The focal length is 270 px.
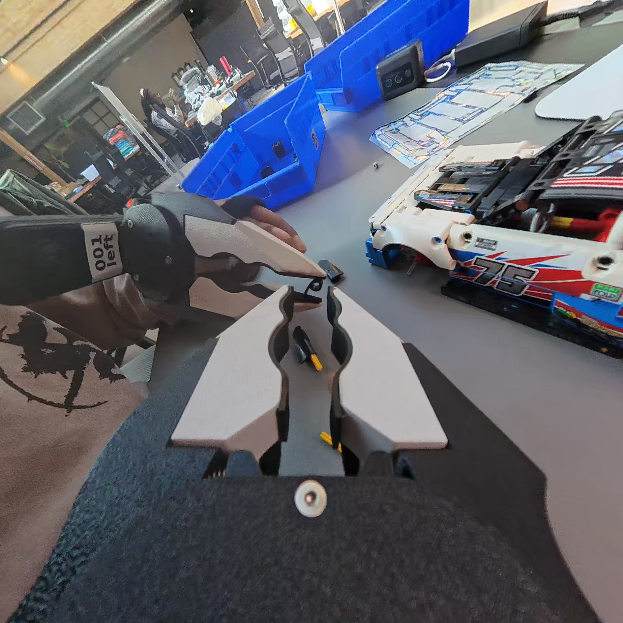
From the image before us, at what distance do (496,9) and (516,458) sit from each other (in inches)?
168.67

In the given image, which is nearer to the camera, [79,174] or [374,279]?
[374,279]

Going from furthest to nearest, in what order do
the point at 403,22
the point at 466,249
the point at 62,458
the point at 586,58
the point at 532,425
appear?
the point at 403,22, the point at 586,58, the point at 62,458, the point at 466,249, the point at 532,425

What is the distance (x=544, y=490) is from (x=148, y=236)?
0.879 feet

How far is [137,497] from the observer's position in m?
0.053

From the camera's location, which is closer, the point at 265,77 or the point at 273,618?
the point at 273,618

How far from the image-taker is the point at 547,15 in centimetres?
37.0

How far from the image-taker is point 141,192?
4.409 m

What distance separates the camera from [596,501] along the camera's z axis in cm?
11.0

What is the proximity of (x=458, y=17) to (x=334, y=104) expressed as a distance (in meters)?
0.263

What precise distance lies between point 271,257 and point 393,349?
99 millimetres

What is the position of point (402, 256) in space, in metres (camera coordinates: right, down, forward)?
(0.086, -0.051, 0.247)

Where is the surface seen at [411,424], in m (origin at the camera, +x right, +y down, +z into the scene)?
(0.025, 0.028, 0.067)

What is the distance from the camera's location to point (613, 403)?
124 millimetres

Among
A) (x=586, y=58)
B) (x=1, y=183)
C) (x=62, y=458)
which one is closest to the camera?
(x=62, y=458)

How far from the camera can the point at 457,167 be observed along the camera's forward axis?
20.5 cm

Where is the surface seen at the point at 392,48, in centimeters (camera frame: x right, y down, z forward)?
(15.3, -49.5, 50.1)

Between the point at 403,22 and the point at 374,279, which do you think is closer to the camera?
the point at 374,279

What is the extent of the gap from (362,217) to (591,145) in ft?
0.672

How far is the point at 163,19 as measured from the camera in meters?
4.960

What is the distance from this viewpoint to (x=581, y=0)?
181.2cm

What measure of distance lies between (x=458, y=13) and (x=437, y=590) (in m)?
0.807

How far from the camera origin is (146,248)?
0.644ft
